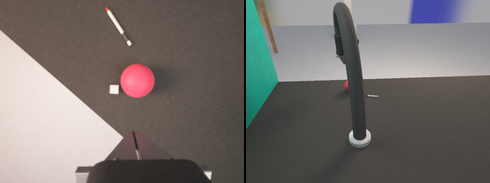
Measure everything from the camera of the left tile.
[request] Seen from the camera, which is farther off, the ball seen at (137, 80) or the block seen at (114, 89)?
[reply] The block.
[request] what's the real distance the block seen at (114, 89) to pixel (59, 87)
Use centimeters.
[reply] 97.4 cm.
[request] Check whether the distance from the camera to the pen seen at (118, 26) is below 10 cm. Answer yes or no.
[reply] No.
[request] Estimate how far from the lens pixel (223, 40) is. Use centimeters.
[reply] 24.7 cm.
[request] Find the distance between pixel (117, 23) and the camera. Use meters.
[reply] 0.241 m.
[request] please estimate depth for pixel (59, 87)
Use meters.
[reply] 1.037 m.
